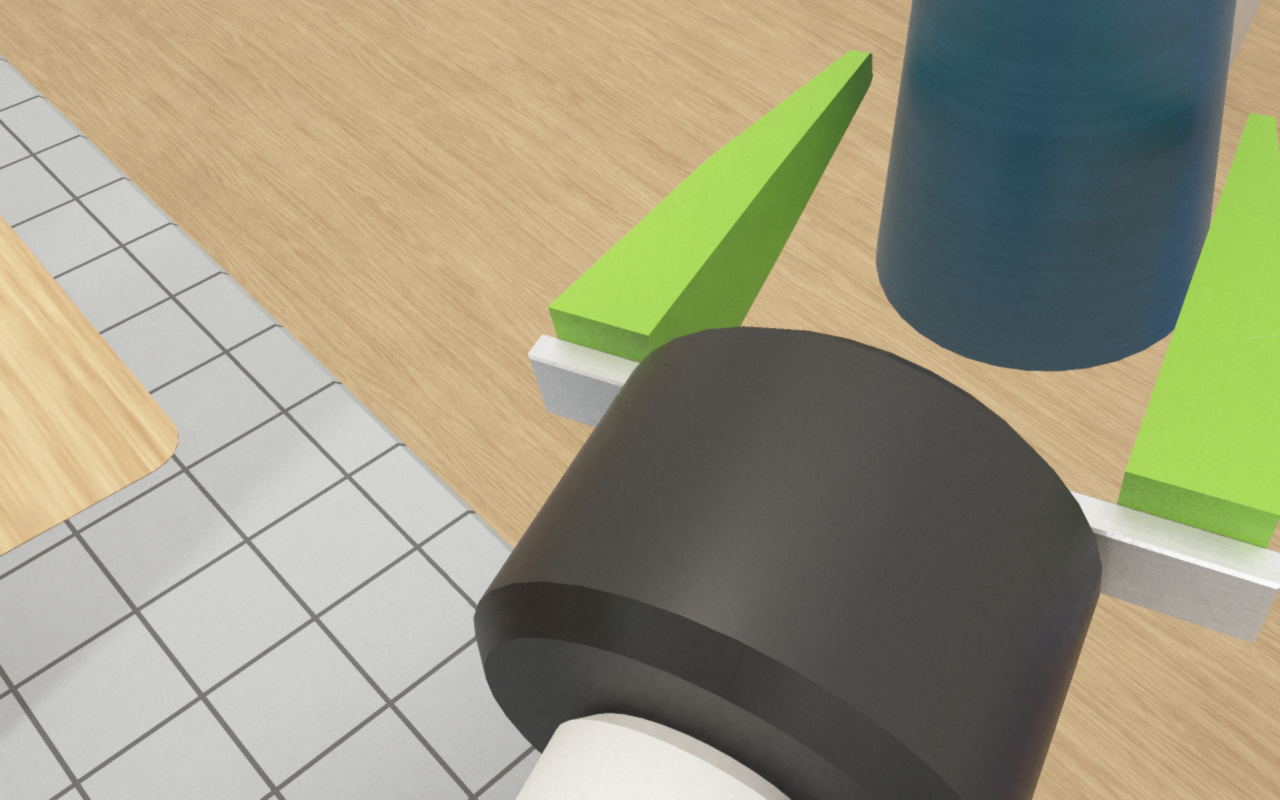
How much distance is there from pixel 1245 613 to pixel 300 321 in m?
1.183

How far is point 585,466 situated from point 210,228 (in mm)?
1294

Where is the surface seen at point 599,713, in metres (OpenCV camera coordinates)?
(-0.005, 0.042, 0.157)

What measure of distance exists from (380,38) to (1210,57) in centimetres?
153.0

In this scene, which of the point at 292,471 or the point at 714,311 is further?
the point at 292,471

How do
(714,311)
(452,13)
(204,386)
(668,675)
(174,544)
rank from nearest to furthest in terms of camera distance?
(668,675) → (714,311) → (174,544) → (204,386) → (452,13)

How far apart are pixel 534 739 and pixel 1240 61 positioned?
70.75 inches

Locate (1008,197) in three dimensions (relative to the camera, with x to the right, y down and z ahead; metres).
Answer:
(0.075, -0.041, 0.238)

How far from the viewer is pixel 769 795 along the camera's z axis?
143 millimetres

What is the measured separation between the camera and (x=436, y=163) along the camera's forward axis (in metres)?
1.440

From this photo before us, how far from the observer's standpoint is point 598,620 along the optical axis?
0.140 meters

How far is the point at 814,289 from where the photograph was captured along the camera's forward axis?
1320 millimetres

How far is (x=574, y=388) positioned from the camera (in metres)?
0.209

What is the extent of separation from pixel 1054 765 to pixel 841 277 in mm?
586

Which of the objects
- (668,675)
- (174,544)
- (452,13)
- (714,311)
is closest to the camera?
(668,675)

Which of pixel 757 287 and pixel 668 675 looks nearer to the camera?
pixel 668 675

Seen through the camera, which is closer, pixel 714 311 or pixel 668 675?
pixel 668 675

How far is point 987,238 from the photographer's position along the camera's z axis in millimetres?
247

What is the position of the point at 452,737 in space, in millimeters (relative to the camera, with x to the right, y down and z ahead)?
(-39, 70, 243)

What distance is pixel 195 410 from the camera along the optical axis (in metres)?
0.298

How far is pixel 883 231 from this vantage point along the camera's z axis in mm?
283

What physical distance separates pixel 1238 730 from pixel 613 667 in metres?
1.014

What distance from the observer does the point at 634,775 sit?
5.58 inches
